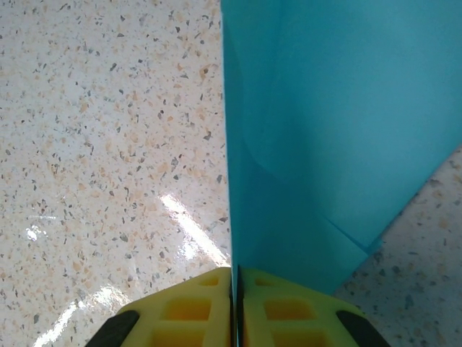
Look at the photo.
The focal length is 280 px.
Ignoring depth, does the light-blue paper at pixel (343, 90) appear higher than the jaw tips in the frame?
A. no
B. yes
B. yes
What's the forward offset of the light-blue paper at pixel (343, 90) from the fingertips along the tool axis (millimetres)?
24 millimetres
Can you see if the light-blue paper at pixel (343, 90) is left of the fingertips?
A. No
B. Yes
A. No
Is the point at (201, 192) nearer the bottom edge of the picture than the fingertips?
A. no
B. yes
A. no
